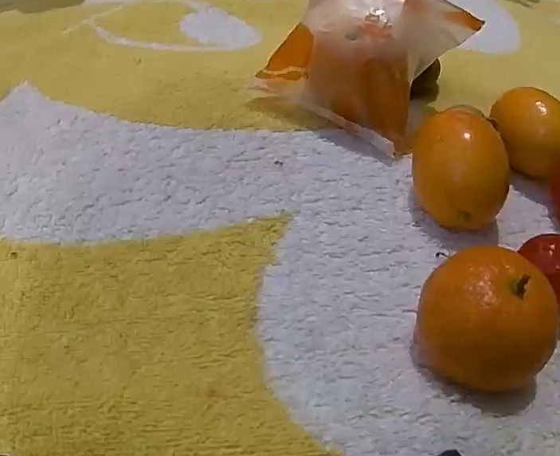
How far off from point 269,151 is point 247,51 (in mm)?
92

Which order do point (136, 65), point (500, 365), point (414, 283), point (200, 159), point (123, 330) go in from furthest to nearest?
1. point (136, 65)
2. point (200, 159)
3. point (414, 283)
4. point (123, 330)
5. point (500, 365)

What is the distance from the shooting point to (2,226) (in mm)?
158

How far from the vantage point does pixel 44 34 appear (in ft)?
0.893

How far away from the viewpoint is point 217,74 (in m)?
0.236

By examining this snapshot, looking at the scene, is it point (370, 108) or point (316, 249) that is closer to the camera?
point (316, 249)

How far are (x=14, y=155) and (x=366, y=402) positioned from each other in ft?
0.558

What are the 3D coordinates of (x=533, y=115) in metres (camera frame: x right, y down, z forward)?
(0.105, -0.050, 0.181)

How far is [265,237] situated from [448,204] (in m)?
0.062

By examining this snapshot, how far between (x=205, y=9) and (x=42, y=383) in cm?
25.4

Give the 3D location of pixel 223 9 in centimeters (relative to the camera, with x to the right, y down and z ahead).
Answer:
(-3.2, -14.2, 29.2)

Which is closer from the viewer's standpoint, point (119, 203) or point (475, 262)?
point (475, 262)

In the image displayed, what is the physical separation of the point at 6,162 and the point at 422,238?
168mm

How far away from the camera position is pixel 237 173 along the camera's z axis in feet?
0.599

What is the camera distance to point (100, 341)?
0.416 feet

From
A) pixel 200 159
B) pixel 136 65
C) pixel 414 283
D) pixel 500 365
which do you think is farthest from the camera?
pixel 136 65

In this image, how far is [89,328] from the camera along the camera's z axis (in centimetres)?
13.0

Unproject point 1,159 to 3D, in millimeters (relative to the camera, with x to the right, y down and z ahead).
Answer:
(-117, -34, 186)

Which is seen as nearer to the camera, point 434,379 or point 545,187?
point 434,379

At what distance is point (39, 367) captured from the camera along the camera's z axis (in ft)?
0.391

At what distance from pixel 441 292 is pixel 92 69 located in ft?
0.689

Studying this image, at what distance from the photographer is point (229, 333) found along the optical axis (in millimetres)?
132

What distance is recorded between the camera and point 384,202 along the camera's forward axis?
0.579 feet
